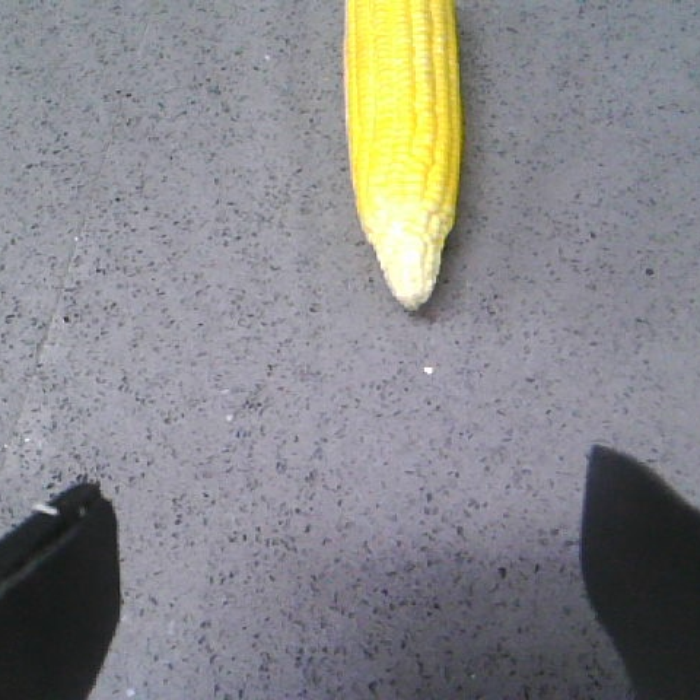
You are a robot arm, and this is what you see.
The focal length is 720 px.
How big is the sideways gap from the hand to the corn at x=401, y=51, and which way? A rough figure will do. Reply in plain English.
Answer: Best guess: 2 centimetres to the right.
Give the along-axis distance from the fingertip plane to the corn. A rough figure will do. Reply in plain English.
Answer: Still 22 centimetres.
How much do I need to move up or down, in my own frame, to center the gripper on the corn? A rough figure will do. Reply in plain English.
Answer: Moving 8 centimetres up aligns it.
